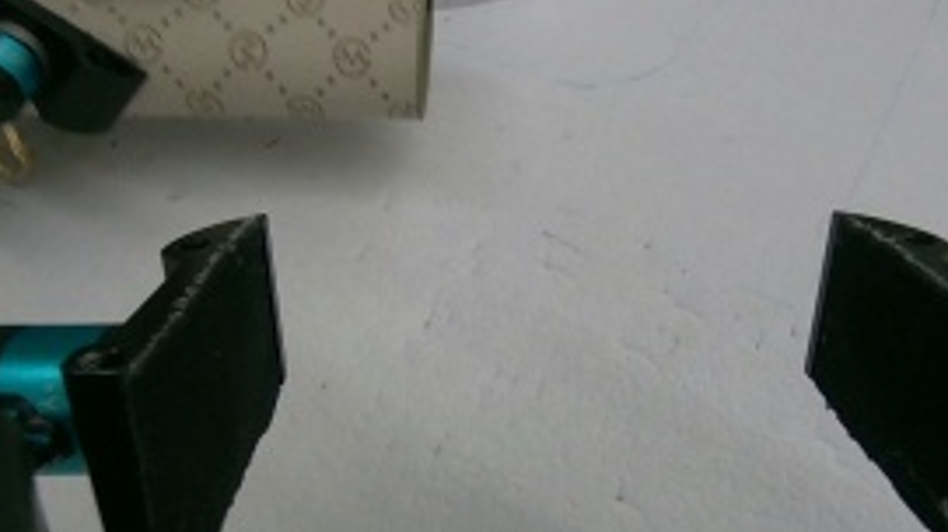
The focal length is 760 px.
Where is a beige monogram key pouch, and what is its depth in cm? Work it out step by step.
Pixel: (267, 15)
Edges: (63, 15), (427, 22)
Size in the image = sqrt((427 - 63)^2 + (22 - 15)^2) = 364 px
Physical size: about 8.3 cm
Distance = focal length * physical size / size in the image = 760 * 8.3 / 364 = 17.3 cm
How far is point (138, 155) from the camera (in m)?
0.210
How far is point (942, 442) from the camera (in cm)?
8.3
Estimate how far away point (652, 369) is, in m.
0.172
